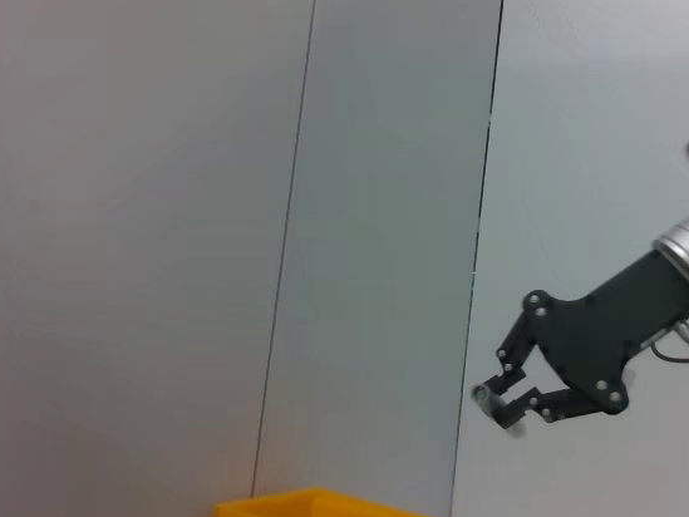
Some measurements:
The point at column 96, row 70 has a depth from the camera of 52.6 cm.
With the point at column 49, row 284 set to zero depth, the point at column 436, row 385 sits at 46.9 cm.
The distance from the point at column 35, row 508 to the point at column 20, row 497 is 1.5 cm.
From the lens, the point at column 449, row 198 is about 97.5 cm away.
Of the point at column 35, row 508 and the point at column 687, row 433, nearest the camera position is the point at column 35, row 508.
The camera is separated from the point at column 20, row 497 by 49.8 cm.
